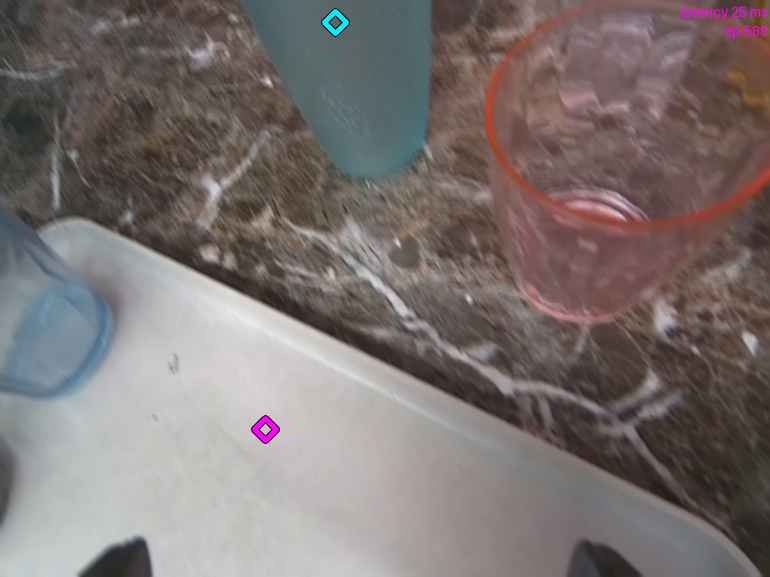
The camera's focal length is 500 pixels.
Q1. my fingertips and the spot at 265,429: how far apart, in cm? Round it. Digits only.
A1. 14

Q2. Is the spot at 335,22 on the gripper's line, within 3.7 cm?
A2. nope

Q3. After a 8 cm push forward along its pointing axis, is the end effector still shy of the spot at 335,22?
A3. yep

